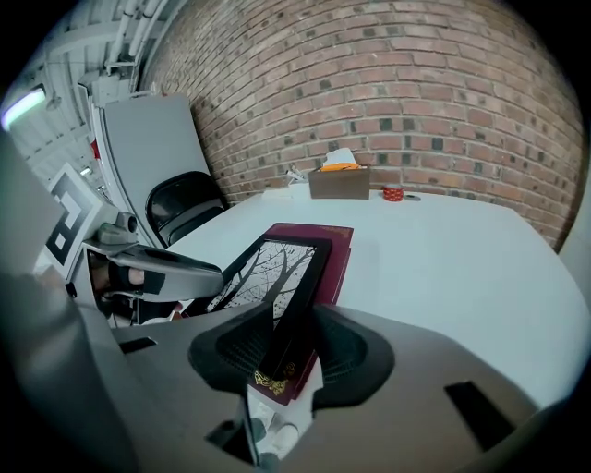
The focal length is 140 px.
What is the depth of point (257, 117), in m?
0.52
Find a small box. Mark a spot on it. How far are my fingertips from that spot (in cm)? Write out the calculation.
Where the fingertips would meet: pixel (286, 299), depth: about 10.7 cm
Small box: pixel (352, 183), depth: about 39.9 cm
Ahead = object depth - fingertip depth = 39.9 - 10.7 = 29.2 cm
Right of the fingertips: about 18.3 cm
Down from the fingertips: about -20.8 cm
Distance = sqrt(ahead^2 + right^2 + down^2) = sqrt(29.2^2 + 18.3^2 + (-20.8)^2) = 40.3 cm
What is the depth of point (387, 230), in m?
0.26
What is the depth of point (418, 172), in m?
0.37
